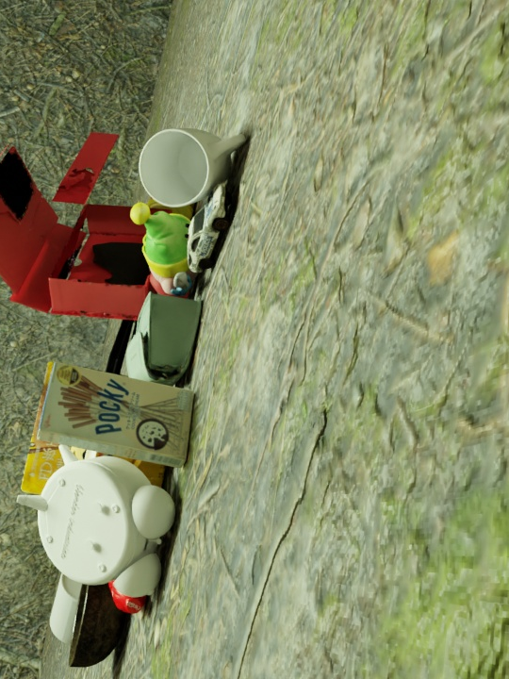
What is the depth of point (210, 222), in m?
0.911
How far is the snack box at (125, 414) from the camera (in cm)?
87.7
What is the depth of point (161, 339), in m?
0.977
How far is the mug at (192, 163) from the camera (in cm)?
93.5
